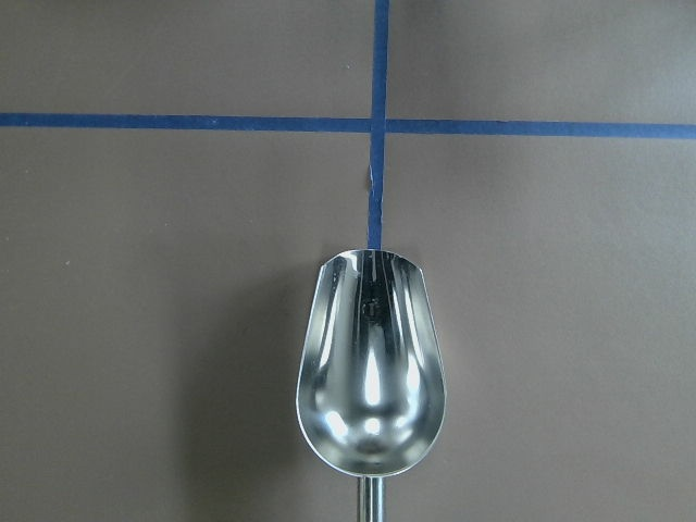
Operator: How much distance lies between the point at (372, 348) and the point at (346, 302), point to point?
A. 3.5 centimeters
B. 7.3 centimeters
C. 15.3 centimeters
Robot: A.
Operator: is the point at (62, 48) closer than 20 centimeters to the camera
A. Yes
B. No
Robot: B.
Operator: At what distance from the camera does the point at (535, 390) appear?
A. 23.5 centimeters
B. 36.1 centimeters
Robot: B.
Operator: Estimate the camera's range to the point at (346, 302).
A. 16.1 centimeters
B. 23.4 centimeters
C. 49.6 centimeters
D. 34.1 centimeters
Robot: D.
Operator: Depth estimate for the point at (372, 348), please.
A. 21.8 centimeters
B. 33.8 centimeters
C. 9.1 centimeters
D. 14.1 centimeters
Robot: B.
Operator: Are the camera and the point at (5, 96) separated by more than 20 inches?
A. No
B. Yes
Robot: A.
